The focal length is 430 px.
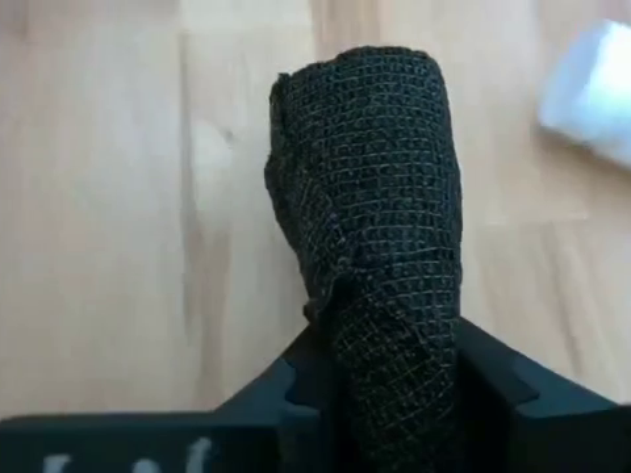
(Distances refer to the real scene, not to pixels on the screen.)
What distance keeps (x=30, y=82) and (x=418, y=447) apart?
14.3 cm

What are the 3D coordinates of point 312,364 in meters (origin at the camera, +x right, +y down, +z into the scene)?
(0.000, 0.021, 0.071)

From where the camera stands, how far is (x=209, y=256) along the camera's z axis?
120mm

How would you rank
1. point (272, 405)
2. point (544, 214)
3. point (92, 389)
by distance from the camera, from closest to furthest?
point (272, 405), point (92, 389), point (544, 214)

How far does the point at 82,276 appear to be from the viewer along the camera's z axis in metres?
0.116

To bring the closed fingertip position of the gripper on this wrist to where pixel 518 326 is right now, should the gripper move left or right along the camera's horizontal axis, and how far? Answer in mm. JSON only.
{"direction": "right", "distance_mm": 43}

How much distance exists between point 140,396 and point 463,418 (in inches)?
3.10

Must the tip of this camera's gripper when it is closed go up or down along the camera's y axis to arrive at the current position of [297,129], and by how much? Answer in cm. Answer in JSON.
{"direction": "up", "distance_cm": 4.2}

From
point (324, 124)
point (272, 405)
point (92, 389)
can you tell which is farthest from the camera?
point (92, 389)

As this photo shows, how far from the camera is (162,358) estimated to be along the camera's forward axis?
11.1 centimetres

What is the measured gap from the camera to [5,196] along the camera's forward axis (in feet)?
0.393

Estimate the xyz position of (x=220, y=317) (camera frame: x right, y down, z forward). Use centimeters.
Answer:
(-2.5, 2.2, 11.6)

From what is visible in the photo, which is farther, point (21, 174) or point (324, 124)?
point (21, 174)

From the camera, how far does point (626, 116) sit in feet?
0.398

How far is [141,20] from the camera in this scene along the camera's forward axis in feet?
0.460

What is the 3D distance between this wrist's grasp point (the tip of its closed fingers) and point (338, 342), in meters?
0.034

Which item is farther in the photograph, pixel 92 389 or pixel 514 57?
pixel 514 57

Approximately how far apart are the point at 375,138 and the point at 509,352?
46 millimetres

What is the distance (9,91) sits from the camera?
0.128 metres

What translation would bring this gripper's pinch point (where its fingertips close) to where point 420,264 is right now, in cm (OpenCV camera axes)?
(0.2, -1.5, -3.2)

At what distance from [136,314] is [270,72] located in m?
0.084

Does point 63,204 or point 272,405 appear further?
point 63,204

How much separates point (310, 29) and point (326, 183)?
88 mm

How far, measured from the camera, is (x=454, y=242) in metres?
0.080

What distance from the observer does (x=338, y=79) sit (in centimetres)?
8.6

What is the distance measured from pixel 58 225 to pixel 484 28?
0.511 ft

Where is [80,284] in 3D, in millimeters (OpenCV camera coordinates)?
(-62, 13, 115)
